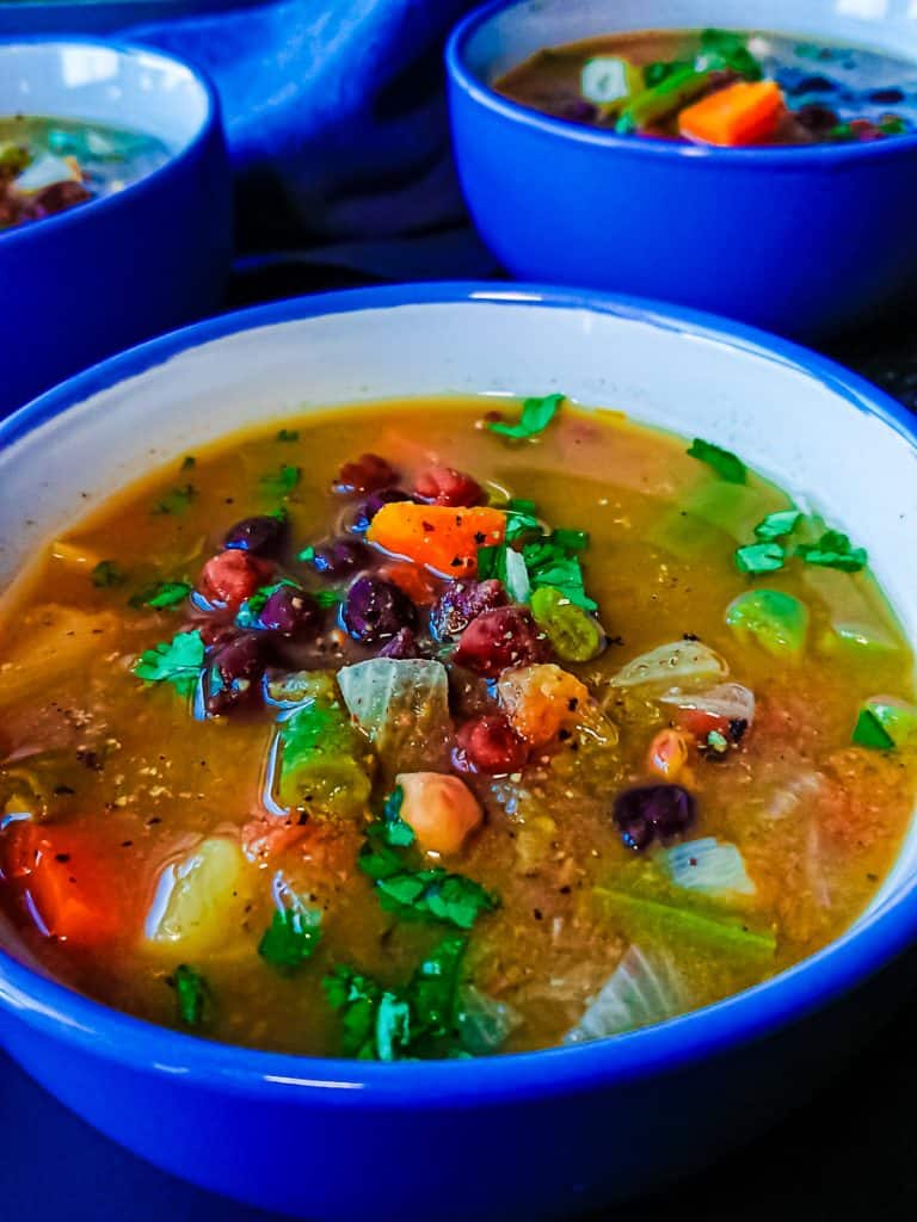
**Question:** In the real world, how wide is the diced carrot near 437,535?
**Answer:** 11 mm.

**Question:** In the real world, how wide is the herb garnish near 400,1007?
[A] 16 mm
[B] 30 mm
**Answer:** A

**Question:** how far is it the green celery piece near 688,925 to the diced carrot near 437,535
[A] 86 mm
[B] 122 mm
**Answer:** A

